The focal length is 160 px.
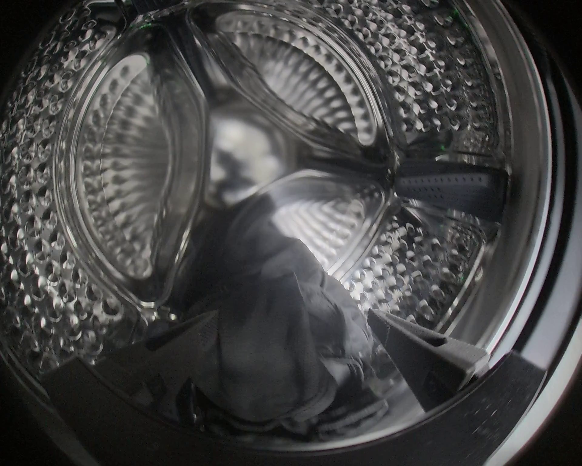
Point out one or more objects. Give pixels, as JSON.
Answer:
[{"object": "grey clothes", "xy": [273, 370]}]

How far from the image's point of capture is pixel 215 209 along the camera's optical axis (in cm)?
15.6

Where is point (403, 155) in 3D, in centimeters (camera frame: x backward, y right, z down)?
(-22.2, 19.9, -13.4)

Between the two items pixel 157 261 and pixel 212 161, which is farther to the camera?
pixel 157 261

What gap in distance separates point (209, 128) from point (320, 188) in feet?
0.479

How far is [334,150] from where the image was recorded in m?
0.189

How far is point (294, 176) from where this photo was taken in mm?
175

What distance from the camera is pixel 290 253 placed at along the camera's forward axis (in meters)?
0.224

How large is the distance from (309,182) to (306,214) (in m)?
0.050

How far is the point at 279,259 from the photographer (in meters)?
0.217

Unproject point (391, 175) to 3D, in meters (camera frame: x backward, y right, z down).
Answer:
(-0.244, 0.181, -0.102)

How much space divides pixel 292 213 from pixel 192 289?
168mm

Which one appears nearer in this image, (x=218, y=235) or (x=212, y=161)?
(x=212, y=161)

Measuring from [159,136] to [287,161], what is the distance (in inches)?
5.49

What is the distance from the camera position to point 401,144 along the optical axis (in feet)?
0.719

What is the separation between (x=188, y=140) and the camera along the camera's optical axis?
119 mm

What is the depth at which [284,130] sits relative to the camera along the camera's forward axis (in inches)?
5.72
